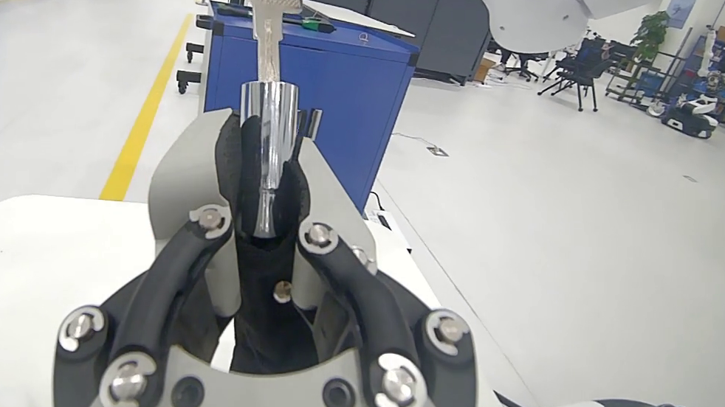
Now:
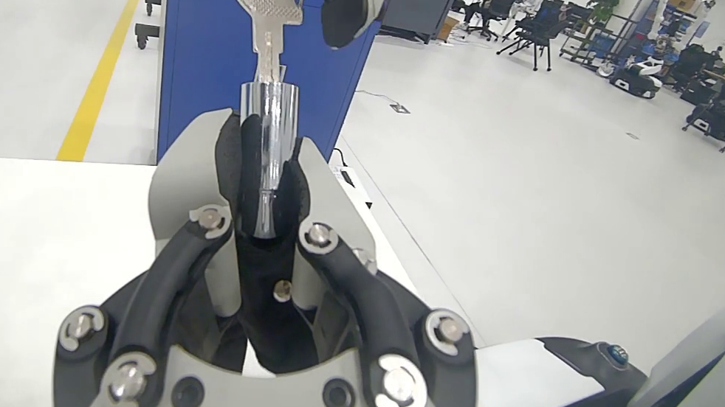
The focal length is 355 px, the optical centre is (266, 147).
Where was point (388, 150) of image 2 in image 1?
[427, 193]
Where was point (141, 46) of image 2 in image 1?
[181, 91]
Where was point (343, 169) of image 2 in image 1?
[380, 213]
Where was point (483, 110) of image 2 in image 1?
[526, 152]
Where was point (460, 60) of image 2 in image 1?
[499, 102]
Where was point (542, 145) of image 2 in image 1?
[593, 189]
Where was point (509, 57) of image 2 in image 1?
[551, 97]
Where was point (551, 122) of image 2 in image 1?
[602, 164]
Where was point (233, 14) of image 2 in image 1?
hidden
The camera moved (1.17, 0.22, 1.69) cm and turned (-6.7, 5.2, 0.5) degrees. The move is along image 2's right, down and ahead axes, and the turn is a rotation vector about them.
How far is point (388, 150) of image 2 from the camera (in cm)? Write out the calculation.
Match in image 1: (427, 193)
Lens distortion: small
Corrected for the turn = (427, 193) rotated by (6.7, -5.2, -0.5) degrees = (389, 149)
Parallax in x = 389 - 388 = 1 px, too small to triangulate
Estimated depth ≈ 213.4 cm
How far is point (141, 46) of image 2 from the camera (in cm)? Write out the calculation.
Match in image 1: (181, 91)
Lens distortion: small
Corrected for the turn = (181, 91) rotated by (6.7, -5.2, -0.5) degrees = (143, 46)
Parallax in x = 143 - 141 = 2 px, too small to triangulate
Estimated depth ≈ 246.5 cm
